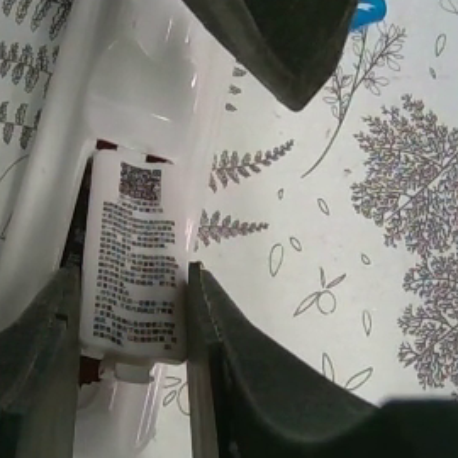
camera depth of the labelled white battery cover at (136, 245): 6.0 inches
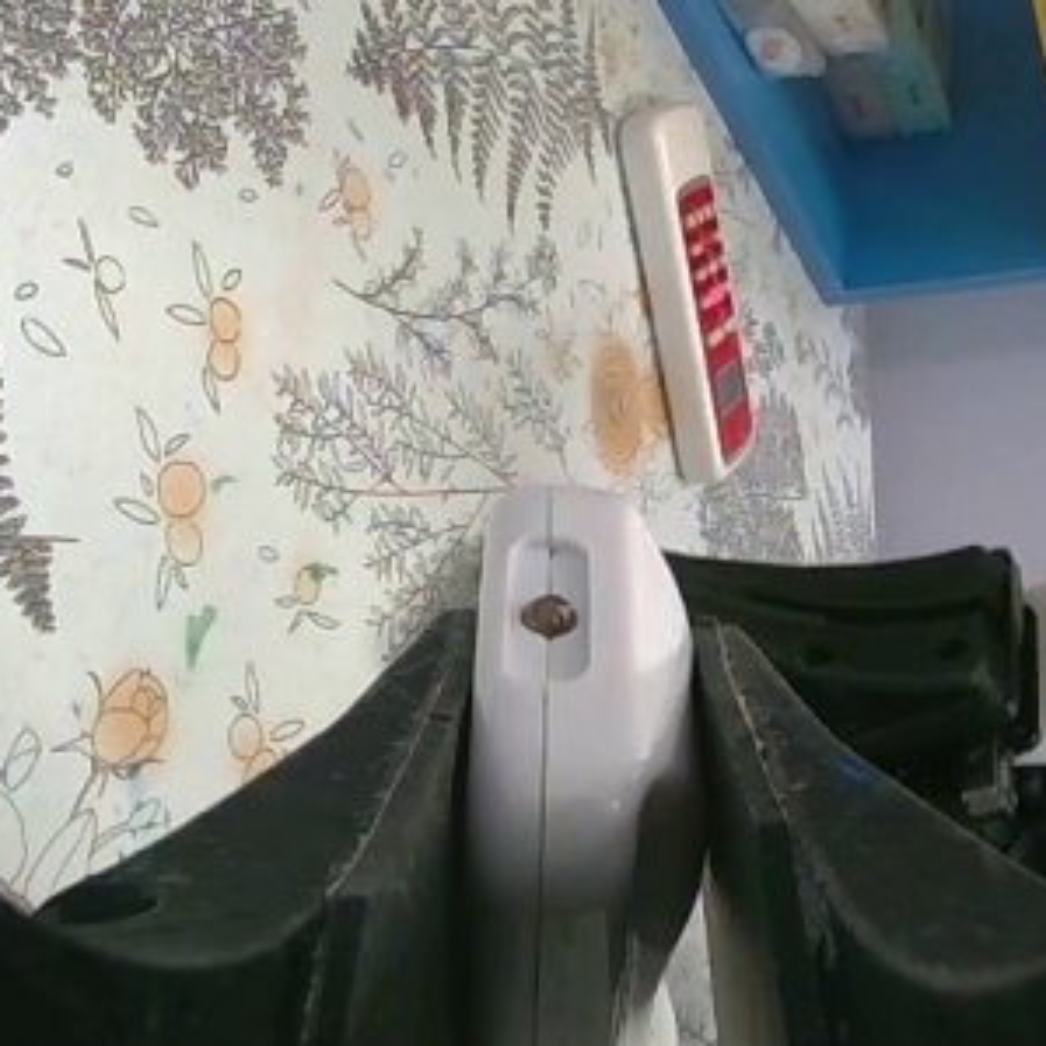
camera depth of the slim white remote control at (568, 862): 4.4 inches
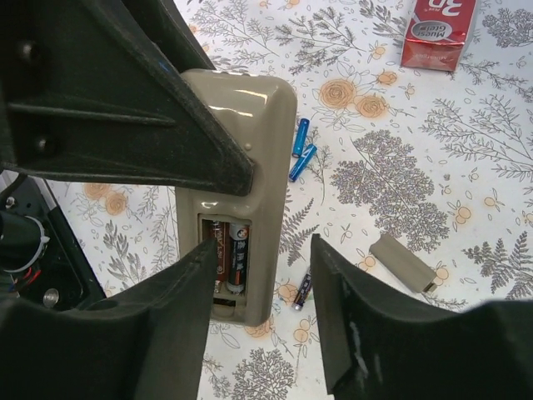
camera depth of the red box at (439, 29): 12.5 inches
